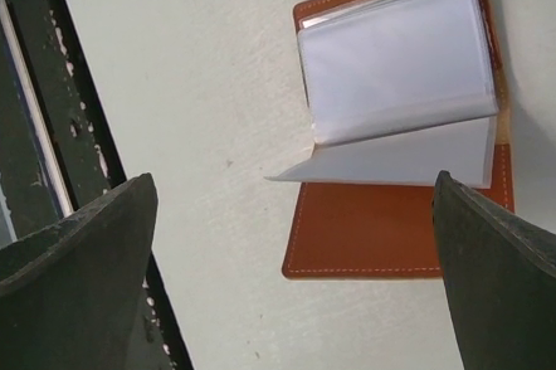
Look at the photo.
With respect to the gripper, is the card holder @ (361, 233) located on the left or on the right?
=> Right
I want to know how far the card holder is from the camera. Round it.
=> 0.24m
